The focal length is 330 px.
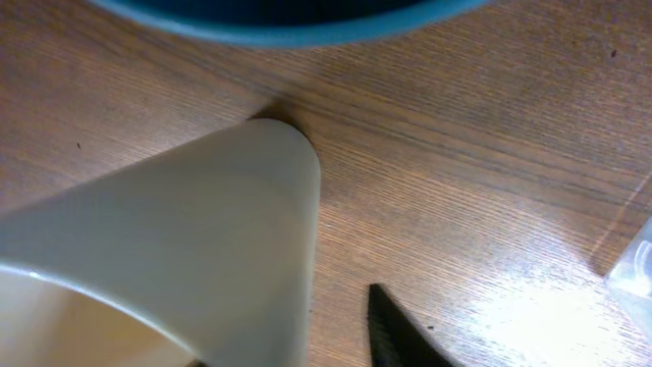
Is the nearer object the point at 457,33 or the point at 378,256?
the point at 457,33

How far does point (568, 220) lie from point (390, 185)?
0.106m

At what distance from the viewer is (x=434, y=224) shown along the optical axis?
0.210 meters

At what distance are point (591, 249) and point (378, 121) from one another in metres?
0.149

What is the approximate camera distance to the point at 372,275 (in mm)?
231

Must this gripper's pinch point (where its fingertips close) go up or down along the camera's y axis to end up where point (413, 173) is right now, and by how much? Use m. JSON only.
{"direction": "up", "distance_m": 0.040}

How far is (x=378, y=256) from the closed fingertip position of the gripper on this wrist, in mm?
136

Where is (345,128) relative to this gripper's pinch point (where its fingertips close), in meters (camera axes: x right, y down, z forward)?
(0.012, -0.067, 0.105)

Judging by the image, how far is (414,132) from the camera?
19.3 cm

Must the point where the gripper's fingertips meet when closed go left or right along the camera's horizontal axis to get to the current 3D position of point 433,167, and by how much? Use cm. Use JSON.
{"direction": "right", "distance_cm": 6.5}

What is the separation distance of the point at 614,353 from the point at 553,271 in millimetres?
75

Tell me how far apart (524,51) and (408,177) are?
90 millimetres

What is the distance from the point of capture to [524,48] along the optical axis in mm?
169

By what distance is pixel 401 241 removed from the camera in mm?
218

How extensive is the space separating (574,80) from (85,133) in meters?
0.310

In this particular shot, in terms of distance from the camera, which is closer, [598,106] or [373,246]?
[598,106]

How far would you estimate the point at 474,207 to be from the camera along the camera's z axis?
0.201 m

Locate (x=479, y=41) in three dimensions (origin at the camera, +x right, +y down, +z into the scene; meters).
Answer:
(0.080, -0.075, 0.171)

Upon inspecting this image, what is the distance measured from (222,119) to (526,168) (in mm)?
186

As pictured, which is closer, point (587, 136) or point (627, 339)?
point (587, 136)

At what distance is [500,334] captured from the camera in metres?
0.228

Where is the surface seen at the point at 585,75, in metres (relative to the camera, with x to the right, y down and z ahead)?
(0.132, -0.055, 0.167)

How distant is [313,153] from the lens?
0.205m

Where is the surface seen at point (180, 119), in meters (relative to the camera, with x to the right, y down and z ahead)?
(-0.097, -0.043, 0.218)

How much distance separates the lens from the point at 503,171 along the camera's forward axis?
191 mm
